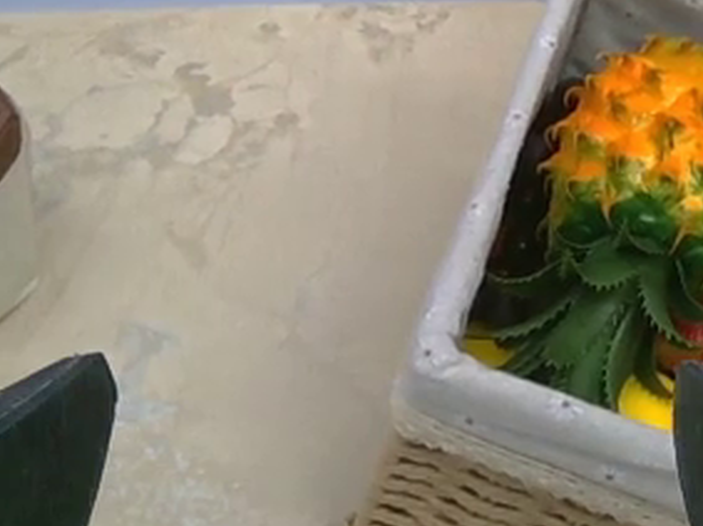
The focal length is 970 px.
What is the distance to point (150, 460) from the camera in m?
0.463

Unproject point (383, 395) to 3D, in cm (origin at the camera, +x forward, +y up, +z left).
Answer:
(49.3, -6.7, -1.7)

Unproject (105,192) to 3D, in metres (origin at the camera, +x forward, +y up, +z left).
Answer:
(0.547, 0.039, 0.135)

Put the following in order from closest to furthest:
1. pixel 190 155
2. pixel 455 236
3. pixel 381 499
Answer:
1. pixel 455 236
2. pixel 381 499
3. pixel 190 155

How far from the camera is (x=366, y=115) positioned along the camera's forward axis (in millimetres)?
600

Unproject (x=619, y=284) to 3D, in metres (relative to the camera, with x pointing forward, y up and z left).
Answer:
(0.345, -0.008, -0.097)

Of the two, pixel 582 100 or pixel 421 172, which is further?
pixel 421 172

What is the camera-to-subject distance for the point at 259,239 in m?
0.540

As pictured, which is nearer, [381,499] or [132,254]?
[381,499]

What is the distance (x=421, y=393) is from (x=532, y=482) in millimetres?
51

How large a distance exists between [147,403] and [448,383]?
0.727 ft

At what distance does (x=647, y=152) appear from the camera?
13.87 inches

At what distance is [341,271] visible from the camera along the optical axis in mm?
533

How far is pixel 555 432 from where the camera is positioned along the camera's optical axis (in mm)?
297

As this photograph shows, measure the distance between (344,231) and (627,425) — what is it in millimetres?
278

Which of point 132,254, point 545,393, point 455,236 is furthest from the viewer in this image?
point 132,254

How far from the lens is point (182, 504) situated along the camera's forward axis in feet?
1.486

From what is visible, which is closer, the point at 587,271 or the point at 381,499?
the point at 587,271

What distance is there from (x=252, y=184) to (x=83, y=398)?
0.423m

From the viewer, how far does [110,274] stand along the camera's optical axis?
0.518m

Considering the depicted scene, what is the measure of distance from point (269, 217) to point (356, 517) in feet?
0.629

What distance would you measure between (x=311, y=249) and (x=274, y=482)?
0.443ft

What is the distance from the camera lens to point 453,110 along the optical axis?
0.611 metres
